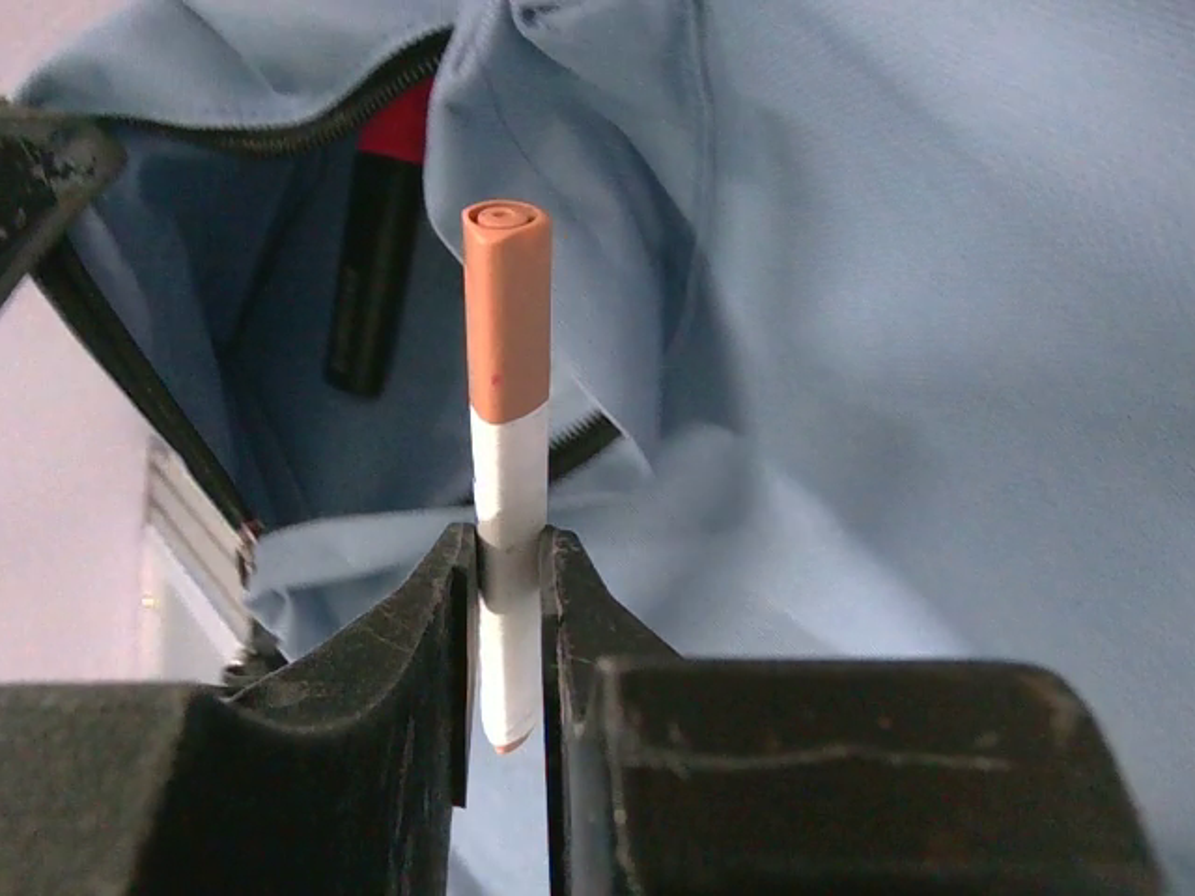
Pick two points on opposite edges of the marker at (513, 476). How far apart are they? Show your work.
Physical size ≈ 1.2 cm
Endpoints: (475, 476), (546, 476)
Size in the image = 546 − 475 = 71 px
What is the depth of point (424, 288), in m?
0.25
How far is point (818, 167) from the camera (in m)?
0.13
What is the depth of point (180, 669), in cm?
63.0
